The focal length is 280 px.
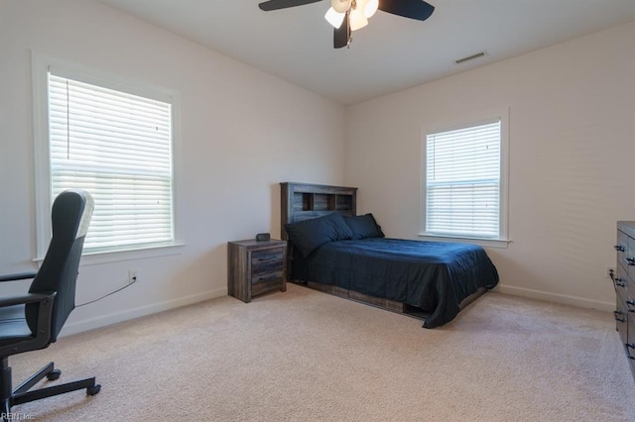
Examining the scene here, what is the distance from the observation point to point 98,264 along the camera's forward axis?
2.38m

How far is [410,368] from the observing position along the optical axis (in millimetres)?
1797

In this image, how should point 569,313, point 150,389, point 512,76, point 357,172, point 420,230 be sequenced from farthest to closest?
point 357,172 → point 420,230 → point 512,76 → point 569,313 → point 150,389

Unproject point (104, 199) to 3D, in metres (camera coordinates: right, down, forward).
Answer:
(-1.83, -0.10, 2.44)

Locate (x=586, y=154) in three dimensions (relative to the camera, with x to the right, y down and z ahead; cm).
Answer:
(270, -57, 284)

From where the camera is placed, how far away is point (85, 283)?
2.32 metres

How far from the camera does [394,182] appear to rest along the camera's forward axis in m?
4.32

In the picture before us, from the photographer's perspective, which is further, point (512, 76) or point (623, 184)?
point (512, 76)

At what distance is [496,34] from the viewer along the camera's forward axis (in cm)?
279

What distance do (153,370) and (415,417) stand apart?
1544 mm

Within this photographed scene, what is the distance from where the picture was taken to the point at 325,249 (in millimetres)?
3377

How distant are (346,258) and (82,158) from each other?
2573mm

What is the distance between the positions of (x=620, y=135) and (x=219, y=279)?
4.28 metres

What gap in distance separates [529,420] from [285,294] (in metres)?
2.36

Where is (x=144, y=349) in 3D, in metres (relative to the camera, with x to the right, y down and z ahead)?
(-1.23, 0.99, 2.02)

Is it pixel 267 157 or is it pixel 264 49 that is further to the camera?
pixel 267 157

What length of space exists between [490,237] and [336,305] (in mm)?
2077

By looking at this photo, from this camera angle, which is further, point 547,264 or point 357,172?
point 357,172

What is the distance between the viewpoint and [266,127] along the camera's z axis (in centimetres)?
369

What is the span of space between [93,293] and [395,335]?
8.20 feet

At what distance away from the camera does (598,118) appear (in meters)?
2.78

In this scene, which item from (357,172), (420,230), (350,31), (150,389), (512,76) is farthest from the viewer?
(357,172)

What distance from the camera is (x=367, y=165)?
15.2ft
